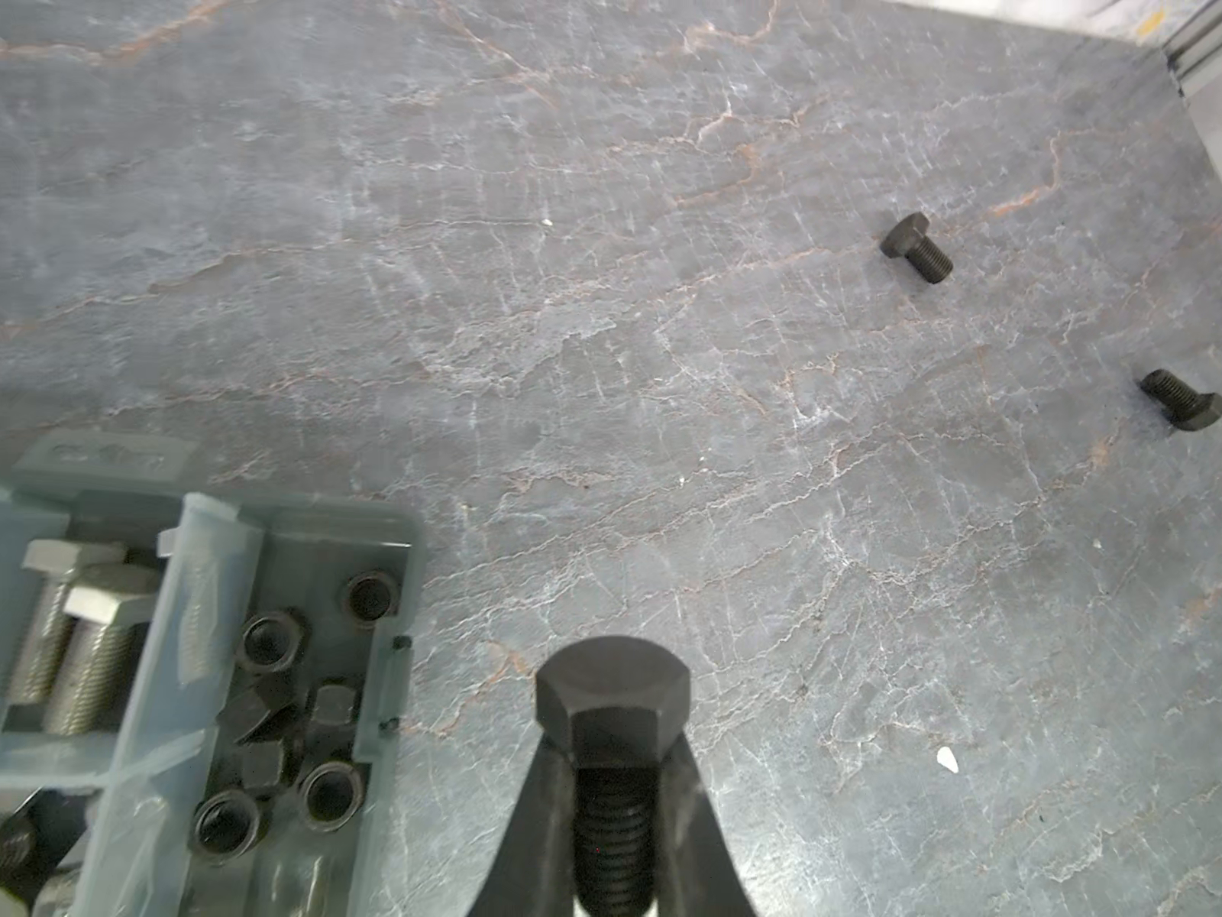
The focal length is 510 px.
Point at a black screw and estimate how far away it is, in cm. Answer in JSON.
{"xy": [906, 243], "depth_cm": 30.8}
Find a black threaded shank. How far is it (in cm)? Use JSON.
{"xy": [615, 791], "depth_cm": 8.0}
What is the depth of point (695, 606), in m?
0.24
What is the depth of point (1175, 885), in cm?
26.1
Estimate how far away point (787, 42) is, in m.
0.35
